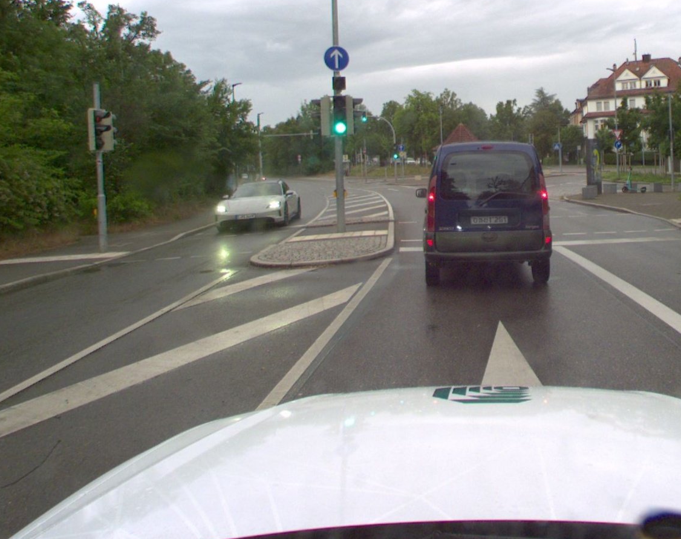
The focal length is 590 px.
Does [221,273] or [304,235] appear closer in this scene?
[221,273]

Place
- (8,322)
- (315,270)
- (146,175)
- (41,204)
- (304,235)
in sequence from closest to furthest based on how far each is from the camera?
1. (8,322)
2. (315,270)
3. (304,235)
4. (41,204)
5. (146,175)

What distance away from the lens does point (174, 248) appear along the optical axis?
49.3 ft

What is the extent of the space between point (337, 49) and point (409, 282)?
8152mm

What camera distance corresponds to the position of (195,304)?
7.94 m

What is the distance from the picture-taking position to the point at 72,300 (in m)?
9.24

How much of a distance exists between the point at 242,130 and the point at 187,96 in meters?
15.9

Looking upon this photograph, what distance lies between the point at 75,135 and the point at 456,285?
21214 mm

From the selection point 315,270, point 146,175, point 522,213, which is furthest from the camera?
point 146,175

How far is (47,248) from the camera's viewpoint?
57.0 feet

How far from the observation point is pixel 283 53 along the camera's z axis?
13487 mm

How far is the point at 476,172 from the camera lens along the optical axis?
6947 millimetres

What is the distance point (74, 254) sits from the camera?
15.0 meters

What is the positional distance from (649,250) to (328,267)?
5335 millimetres

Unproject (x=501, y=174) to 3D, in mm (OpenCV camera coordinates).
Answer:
(1995, -1118, 6905)

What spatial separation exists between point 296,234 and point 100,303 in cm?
665

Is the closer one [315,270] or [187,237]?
[315,270]

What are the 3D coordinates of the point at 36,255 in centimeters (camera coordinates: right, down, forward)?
(-668, -50, 1561)

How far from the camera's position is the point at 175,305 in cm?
795

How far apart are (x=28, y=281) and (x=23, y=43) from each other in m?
20.3

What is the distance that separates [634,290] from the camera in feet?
21.4

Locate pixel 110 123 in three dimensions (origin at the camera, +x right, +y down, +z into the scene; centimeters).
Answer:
(-511, -342, 1476)

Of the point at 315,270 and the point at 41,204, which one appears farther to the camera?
the point at 41,204
